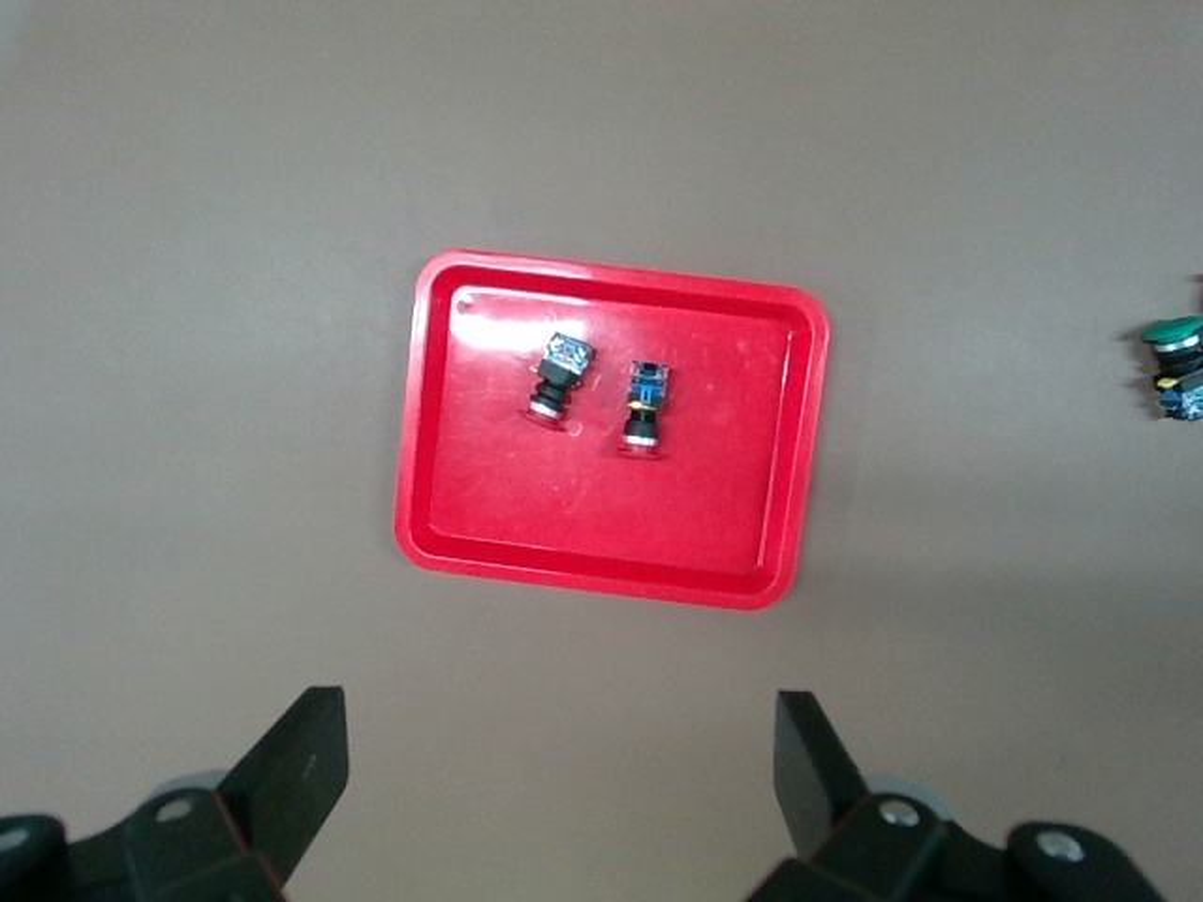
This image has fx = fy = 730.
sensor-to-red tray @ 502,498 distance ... 627 millimeters
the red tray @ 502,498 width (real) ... 334 millimeters
